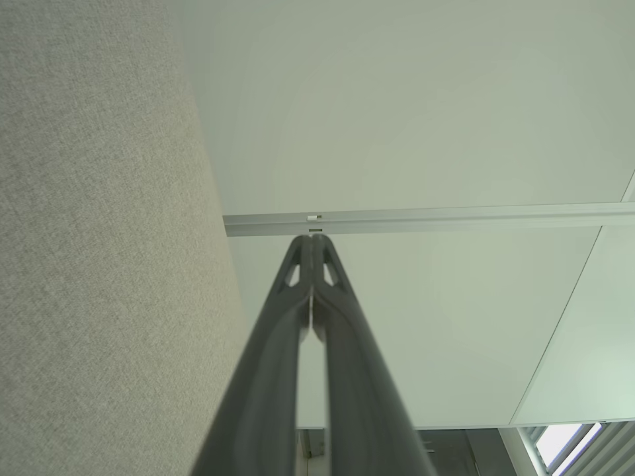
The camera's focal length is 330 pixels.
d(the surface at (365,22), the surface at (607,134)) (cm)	59.0
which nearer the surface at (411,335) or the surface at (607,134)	surface at (607,134)
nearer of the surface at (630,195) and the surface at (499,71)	surface at (499,71)
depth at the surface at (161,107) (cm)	27.7
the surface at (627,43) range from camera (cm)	61.4
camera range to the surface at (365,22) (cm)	59.3
